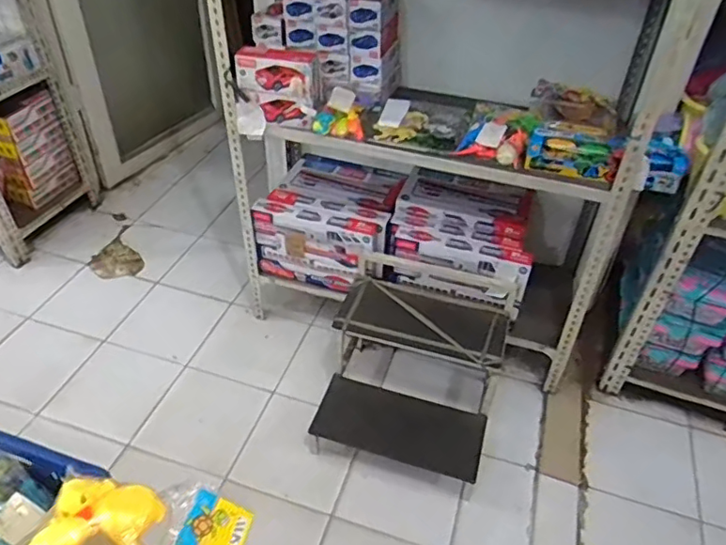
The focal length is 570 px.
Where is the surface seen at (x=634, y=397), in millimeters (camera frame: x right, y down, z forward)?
(812, 372, 1707)

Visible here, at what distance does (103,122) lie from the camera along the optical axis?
2.394 meters

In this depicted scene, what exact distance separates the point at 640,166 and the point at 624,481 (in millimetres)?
845

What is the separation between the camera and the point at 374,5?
1440 mm

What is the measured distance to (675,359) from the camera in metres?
1.588

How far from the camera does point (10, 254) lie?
2.062m

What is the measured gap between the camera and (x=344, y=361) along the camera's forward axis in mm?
1685

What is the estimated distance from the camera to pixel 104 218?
93.23 inches

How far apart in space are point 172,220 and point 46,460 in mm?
1821

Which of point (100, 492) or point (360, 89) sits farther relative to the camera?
point (360, 89)

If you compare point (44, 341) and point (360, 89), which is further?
point (44, 341)

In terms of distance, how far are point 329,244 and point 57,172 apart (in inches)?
50.27

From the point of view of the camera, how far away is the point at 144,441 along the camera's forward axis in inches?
62.07

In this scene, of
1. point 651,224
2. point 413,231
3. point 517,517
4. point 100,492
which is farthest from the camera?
point 651,224

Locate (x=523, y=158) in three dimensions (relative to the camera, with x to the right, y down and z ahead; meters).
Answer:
(0.375, -0.266, 1.332)

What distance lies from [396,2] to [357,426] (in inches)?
45.38

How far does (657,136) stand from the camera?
1421 millimetres

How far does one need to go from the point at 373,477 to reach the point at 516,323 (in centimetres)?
57.7

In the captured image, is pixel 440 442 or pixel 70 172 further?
pixel 70 172

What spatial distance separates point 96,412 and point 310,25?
1.237 meters

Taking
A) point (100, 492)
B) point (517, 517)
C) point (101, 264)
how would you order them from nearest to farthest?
point (100, 492), point (517, 517), point (101, 264)

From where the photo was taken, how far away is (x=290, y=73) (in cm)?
138.7

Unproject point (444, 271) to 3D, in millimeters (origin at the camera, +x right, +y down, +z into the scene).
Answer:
(228, -4, 1592)
